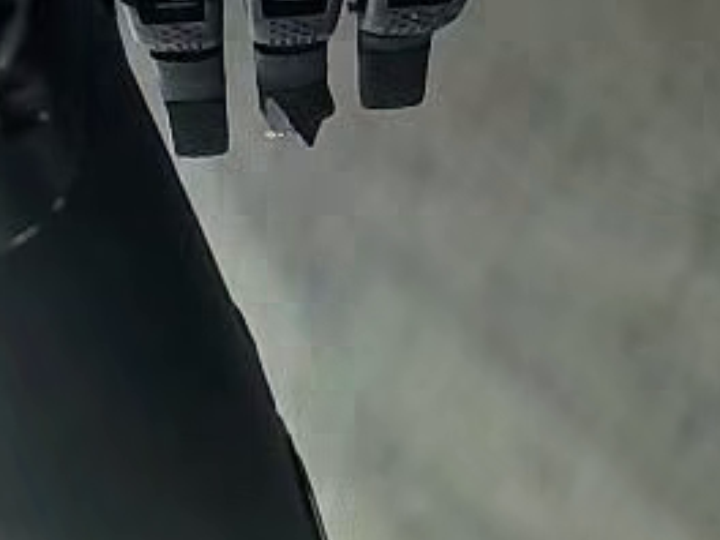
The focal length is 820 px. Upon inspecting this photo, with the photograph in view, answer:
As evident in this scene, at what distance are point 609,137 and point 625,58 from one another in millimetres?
75

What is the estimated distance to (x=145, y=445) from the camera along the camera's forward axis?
77 mm

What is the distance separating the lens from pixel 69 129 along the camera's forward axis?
6.3 centimetres

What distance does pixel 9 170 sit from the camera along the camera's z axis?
0.060 meters

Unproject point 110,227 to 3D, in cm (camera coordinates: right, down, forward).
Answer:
(-2.1, -0.4, 6.8)

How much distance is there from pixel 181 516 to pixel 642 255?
0.763 m

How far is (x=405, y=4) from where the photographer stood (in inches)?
5.46

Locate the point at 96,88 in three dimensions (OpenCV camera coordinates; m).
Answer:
(-0.022, -0.015, 0.065)

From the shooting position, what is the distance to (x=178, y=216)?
0.077 metres

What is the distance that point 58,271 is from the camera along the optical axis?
6.6cm

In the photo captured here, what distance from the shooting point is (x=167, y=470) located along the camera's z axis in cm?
8.0

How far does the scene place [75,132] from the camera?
0.063 metres

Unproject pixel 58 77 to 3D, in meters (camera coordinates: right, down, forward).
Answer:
(-0.024, -0.015, 0.061)

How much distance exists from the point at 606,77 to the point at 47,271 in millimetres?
715

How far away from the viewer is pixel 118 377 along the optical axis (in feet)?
0.238
